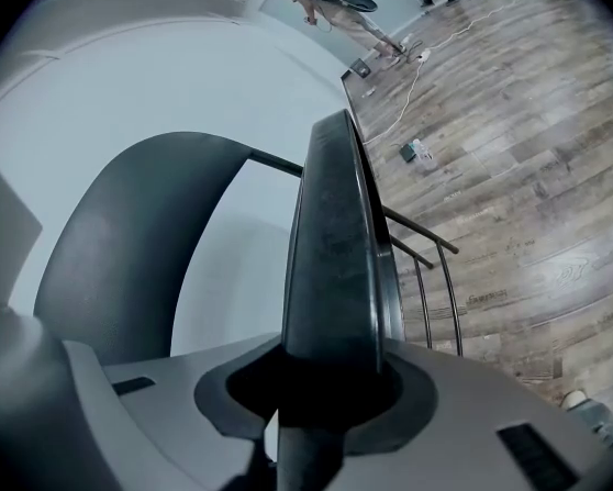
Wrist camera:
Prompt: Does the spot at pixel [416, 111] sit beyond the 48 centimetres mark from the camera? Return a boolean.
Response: True

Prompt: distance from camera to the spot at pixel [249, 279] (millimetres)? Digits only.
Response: 354

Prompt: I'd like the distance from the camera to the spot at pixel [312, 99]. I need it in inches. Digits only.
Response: 36.8

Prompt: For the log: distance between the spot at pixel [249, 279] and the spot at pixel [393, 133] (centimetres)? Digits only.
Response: 129.8

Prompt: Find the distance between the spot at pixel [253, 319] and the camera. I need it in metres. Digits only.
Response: 0.329

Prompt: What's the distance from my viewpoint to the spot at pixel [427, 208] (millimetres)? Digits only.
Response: 668

